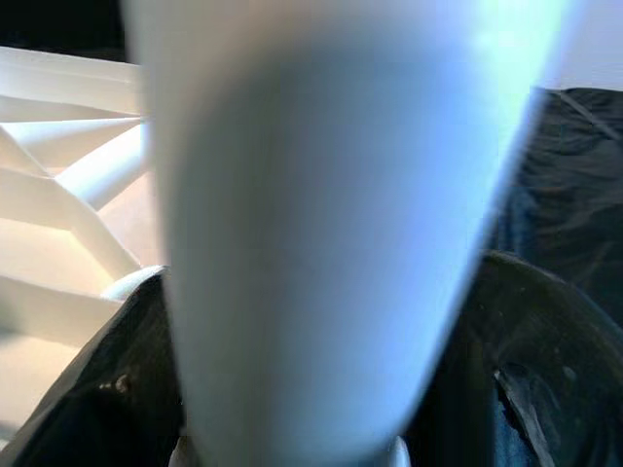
<question>please estimate depth for point (160, 375)
Measure in inches. Leave out the unit.</question>
<answer>2.4</answer>
<question>Quick one: depth of point (435, 76), in inches? Leave out the unit.</question>
<answer>2.6</answer>
<question>Range to point (192, 420), in inches? Leave out the unit.</question>
<answer>2.5</answer>
